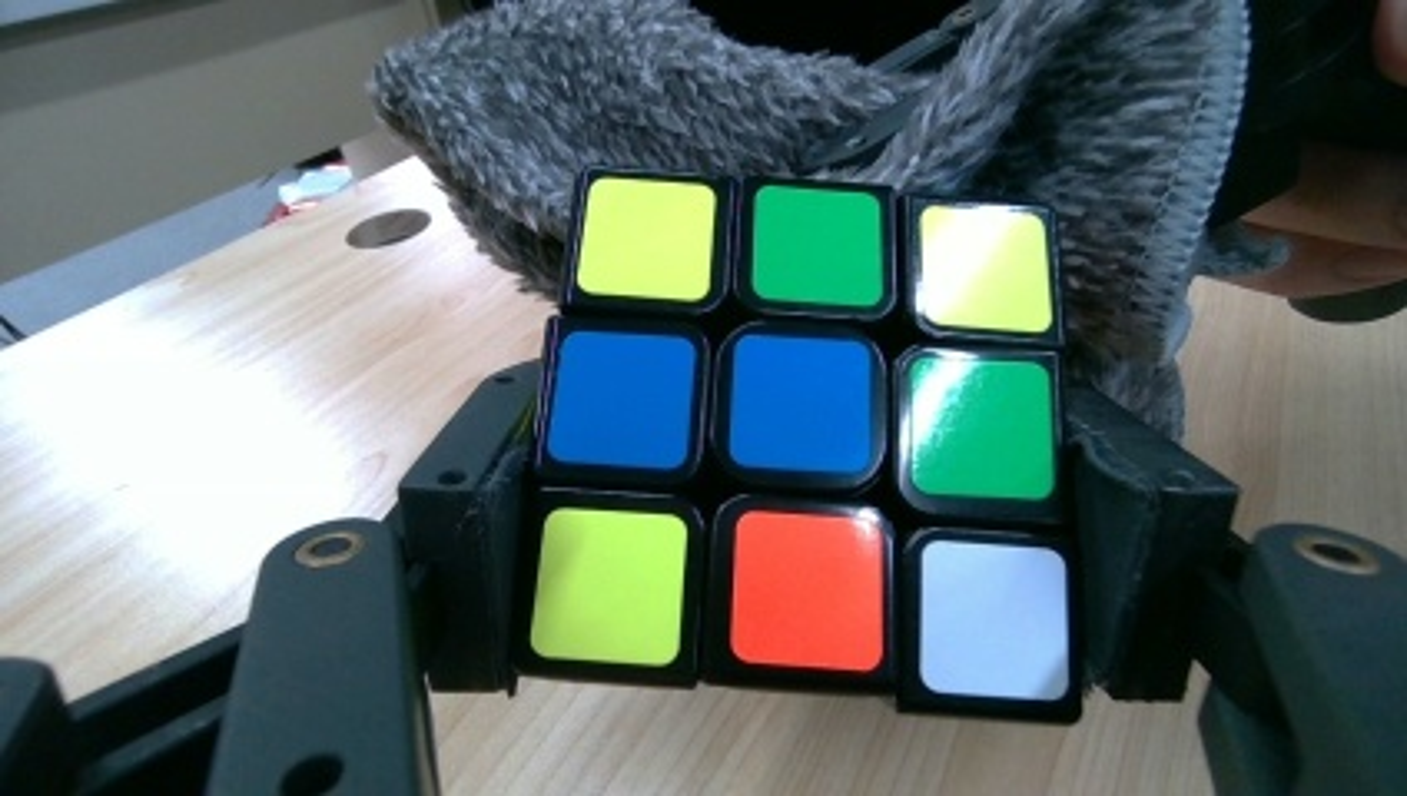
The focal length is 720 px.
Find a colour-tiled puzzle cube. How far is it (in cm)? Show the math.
Pixel: (804, 529)
Edges: (540, 415), (1058, 462)
Size in the image = √((1058 − 540)² + (462 − 415)²) = 520 px
Real size ≈ 5.8 cm
Distance from the camera = focal length × real size / size in the image = 720 × 5.8 / 520 = 8.0 cm
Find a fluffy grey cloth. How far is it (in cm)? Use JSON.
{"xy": [1076, 111], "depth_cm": 10.6}
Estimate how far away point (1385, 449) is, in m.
0.22
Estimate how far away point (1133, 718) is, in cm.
16.8
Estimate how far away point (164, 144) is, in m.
1.33
